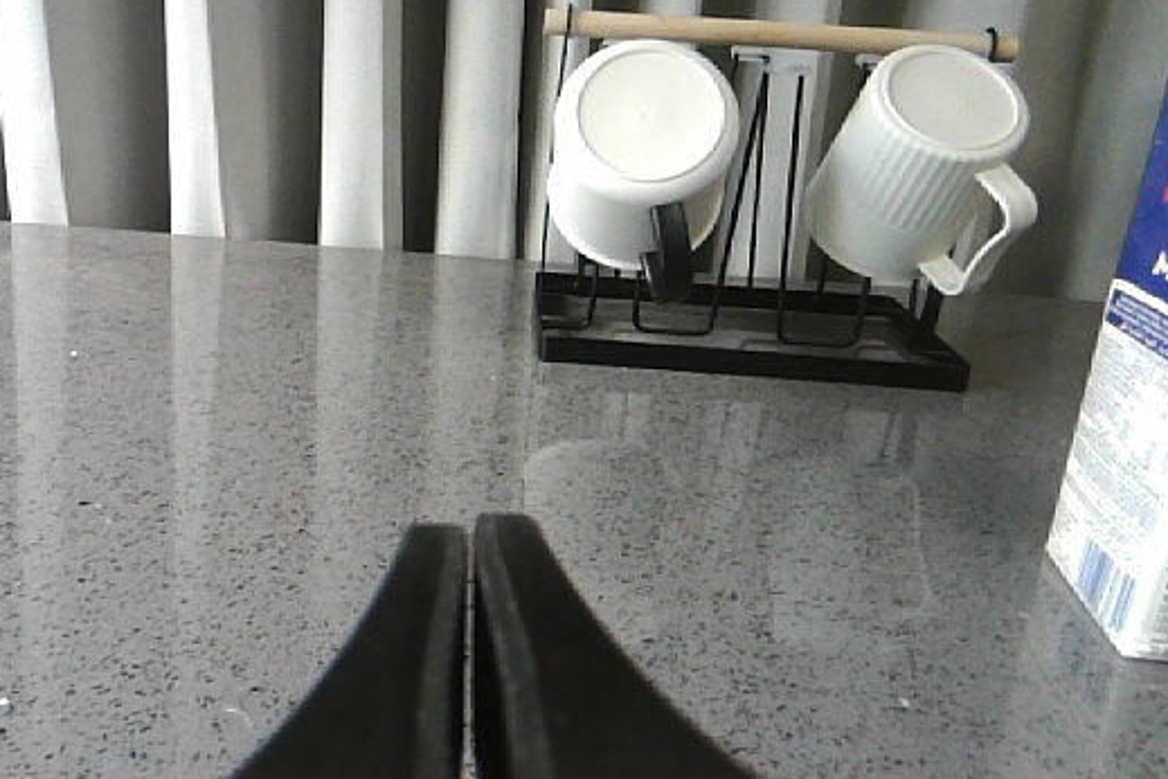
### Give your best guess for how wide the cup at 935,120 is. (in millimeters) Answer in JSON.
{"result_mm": 96}

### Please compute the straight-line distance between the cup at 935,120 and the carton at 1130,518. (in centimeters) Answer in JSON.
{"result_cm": 22.4}

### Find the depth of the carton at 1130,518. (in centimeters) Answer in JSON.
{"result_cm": 35.7}

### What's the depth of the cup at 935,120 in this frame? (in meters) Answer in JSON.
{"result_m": 0.517}

